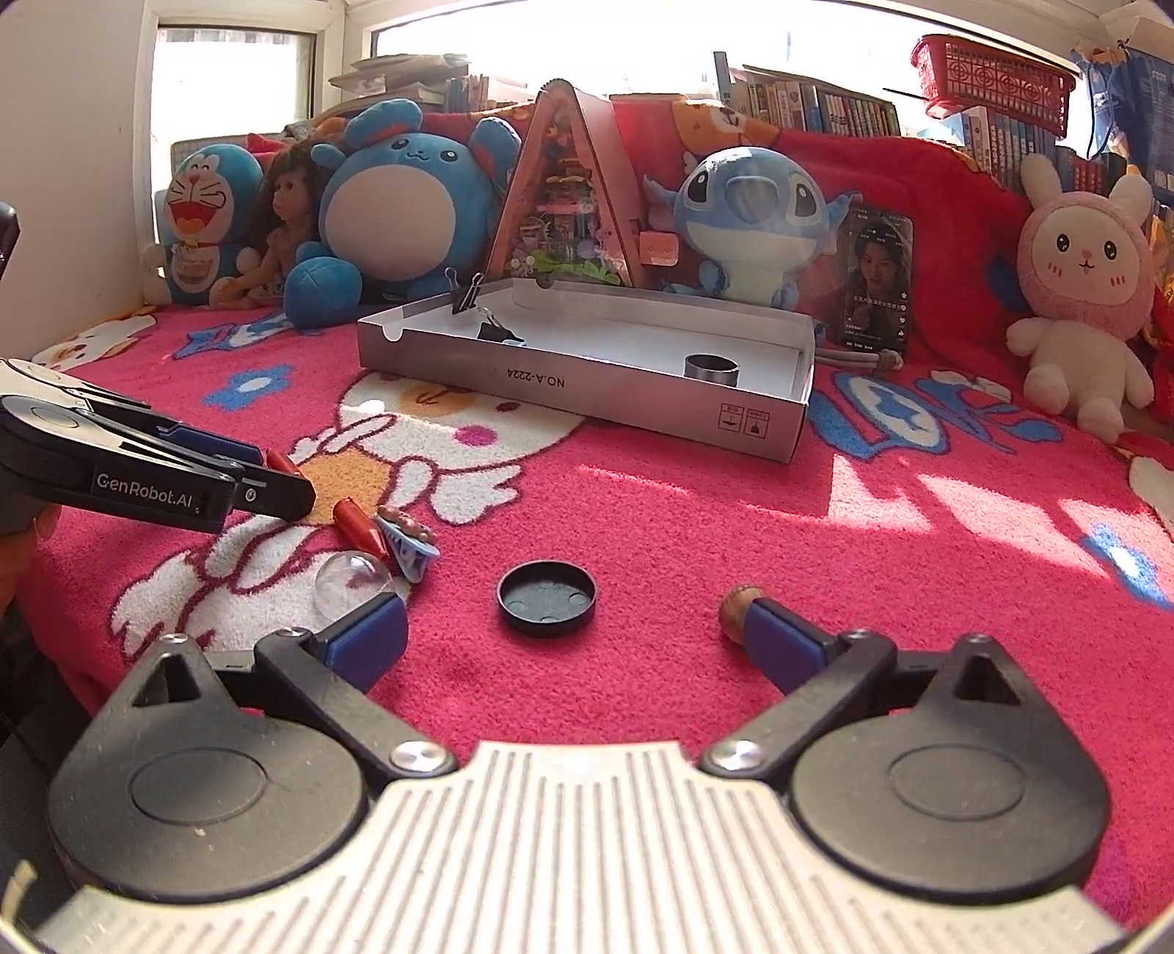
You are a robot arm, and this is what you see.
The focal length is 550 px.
(1) Measuring each object's horizontal distance from the right edge of the image, which is closer, the phone or the black round lid?
Solution: The phone.
(2) Judging sizes from this photo as if everything were the same distance away, would you overestimate or underestimate the size of the phone relative to the black round lid?
Solution: Underestimate.
(3) Tap the black round lid on its right side, camera view. Does the black round lid end up farther or closer, relative to the phone?
Solution: Farther.
(4) Making a collage where they overlap and the real depth order is kept, which of the phone or the black round lid goes in front?
Solution: The black round lid.
